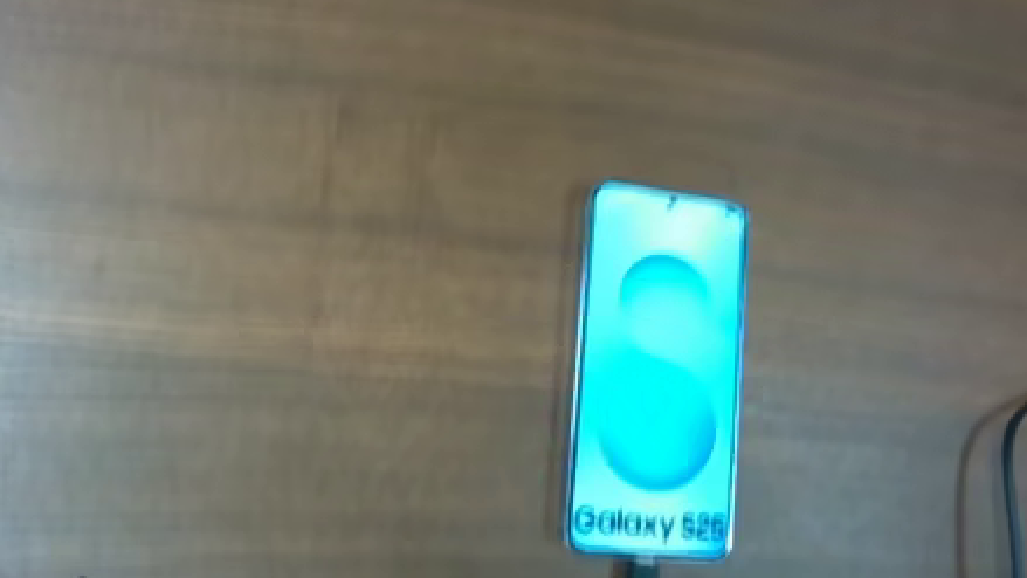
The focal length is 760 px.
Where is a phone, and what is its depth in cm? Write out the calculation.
Position in the image: (653, 424)
Endpoints: (646, 558), (664, 191)
Apparent size = sqrt((664 - 646)**2 + (558 - 191)**2) = 367 px
Physical size ~ 14.7 cm
Depth = focal length * physical size / apparent size = 760 * 14.7 / 367 = 30.4 cm
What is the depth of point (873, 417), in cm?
33.5
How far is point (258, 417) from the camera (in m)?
0.27
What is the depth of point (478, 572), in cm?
28.6
